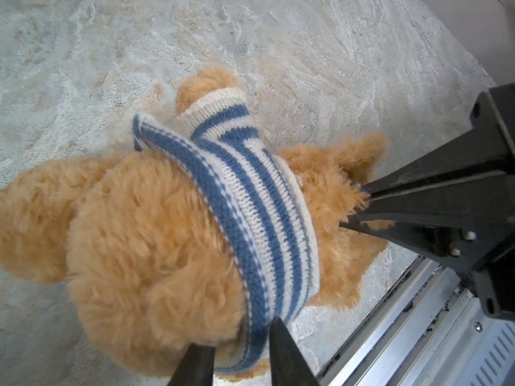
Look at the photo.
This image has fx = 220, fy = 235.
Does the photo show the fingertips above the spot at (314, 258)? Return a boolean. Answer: False.
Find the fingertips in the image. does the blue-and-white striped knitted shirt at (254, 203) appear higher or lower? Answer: The blue-and-white striped knitted shirt at (254, 203) is higher in the image.
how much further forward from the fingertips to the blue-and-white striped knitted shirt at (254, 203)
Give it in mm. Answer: About 19 mm, forward only.
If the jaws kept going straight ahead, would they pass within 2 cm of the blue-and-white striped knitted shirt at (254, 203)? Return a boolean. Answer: false
